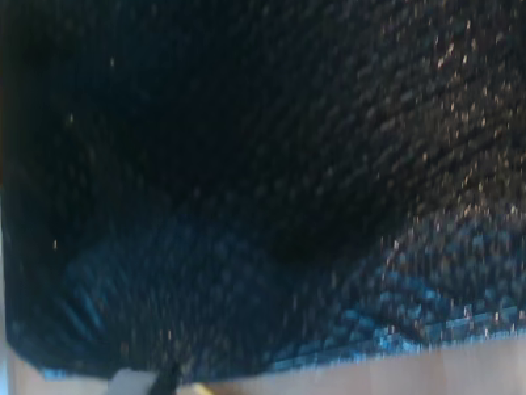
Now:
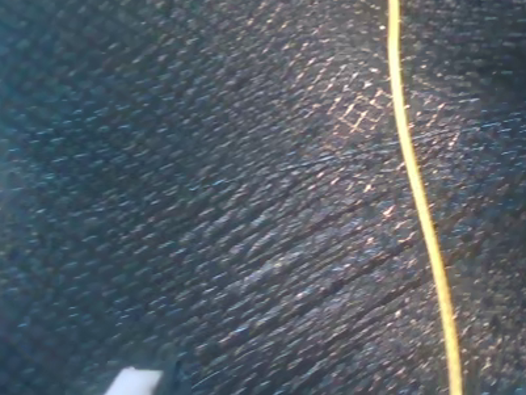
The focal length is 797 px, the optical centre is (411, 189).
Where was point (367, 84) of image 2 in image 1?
out of view
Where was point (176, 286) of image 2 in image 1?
[345, 51]
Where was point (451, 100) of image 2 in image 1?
out of view
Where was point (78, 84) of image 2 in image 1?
out of view
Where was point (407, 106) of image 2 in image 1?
out of view
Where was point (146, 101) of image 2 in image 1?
out of view
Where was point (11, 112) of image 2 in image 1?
out of view
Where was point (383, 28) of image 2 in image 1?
out of view
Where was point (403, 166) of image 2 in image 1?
out of view
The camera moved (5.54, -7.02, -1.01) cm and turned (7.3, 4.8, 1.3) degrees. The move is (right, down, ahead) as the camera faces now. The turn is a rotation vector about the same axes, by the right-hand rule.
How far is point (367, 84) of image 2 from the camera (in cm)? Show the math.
Same point in image 1: out of view, so can't triangulate
Estimated depth ~ 47.2 cm
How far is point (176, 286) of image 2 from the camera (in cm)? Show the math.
Same point in image 1: (345, 51)
Lens distortion: small
With the camera's turn undone = (345, 51) rotated by (-7.3, -4.8, -1.3) degrees = (276, 155)
Disparity in y = 155 - 286 = -131 px
Pixels from centre = 155 - 189 = -34 px
Depth = (focal length * move down - pixels from centre * move ahead) / disparity = (797 * (-7.02) - (-34) * (-1.01)) / (-131) = (-5594.94 - 34.34) / (-131) = -5629.28 / (-131) = 43.0 cm
